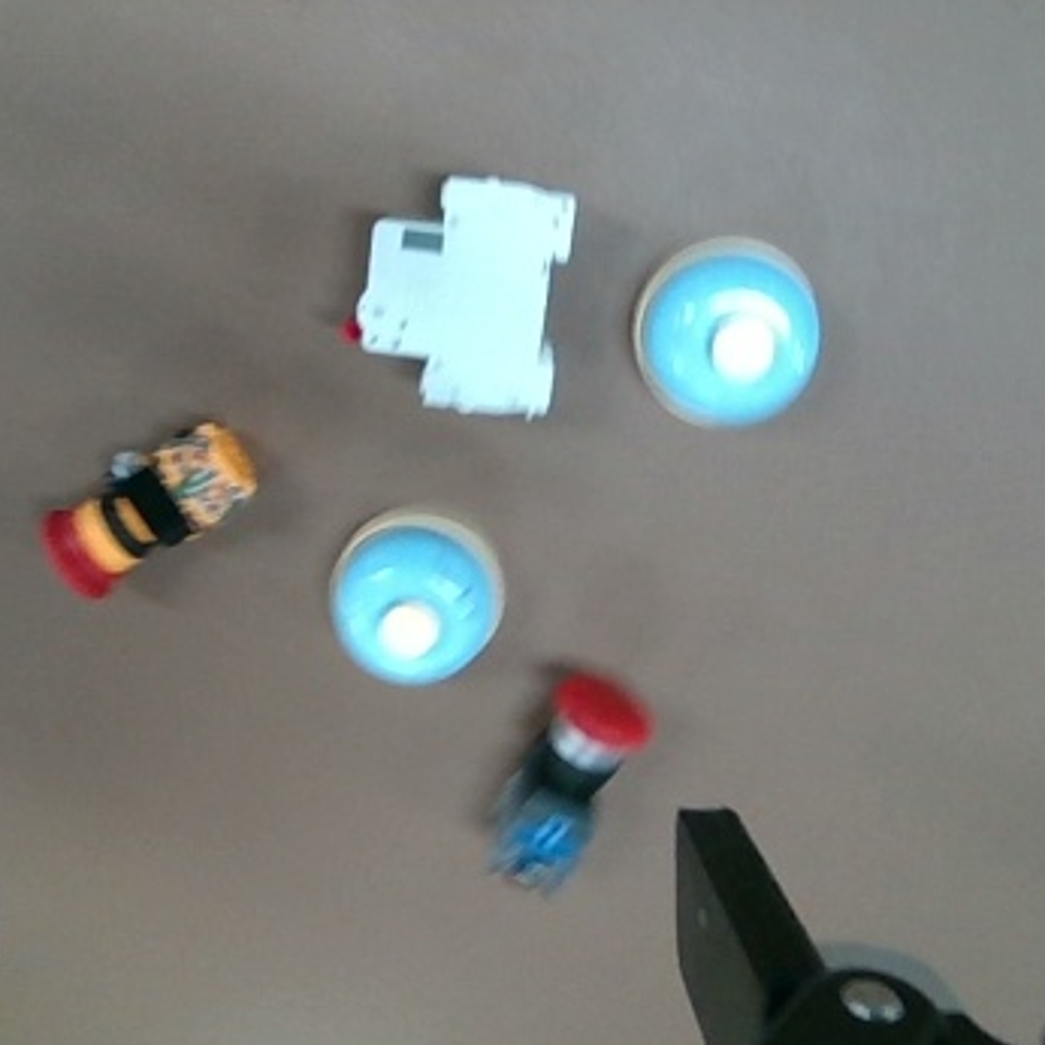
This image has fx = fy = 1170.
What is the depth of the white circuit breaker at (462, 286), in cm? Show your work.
Actual size ≈ 7.7 cm
Edge pixels: (447, 407), (477, 179)
Size in pixels = √((477 - 447)² + (407 - 179)²) = 230 px
Distance from the camera = focal length × actual size / size in pixels = 1170 × 7.7 / 230 = 39.2 cm
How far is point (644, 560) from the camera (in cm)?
44.3
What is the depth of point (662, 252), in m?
0.418
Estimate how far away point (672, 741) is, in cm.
45.8
